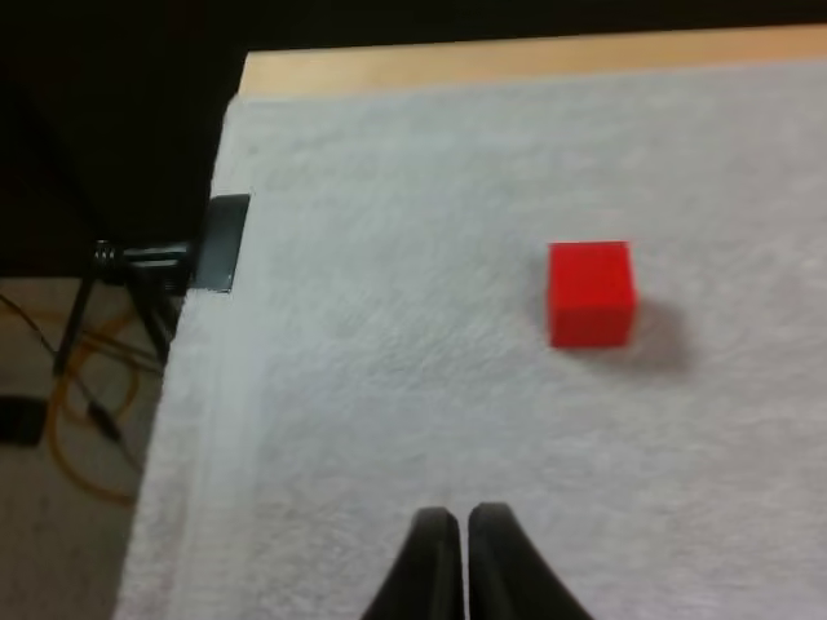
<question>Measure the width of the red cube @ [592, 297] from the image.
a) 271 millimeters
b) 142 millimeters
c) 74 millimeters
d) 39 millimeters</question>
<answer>d</answer>
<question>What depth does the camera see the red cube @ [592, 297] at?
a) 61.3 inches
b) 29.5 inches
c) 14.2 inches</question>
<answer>c</answer>
